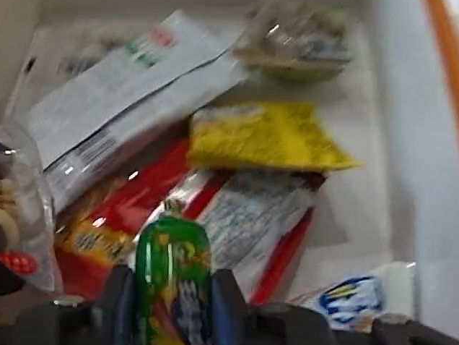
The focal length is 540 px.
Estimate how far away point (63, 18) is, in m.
0.35
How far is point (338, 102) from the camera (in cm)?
29.3
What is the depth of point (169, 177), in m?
0.23
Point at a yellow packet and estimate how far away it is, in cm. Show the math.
Pixel: (268, 134)
Edge pixels: (191, 134), (329, 137)
Size in pixels = √((329 - 191)² + (137 - 134)²) = 138 px
Real size ≈ 6.0 cm
Distance = focal length × real size / size in pixels = 540 × 6.0 / 138 = 23.5 cm
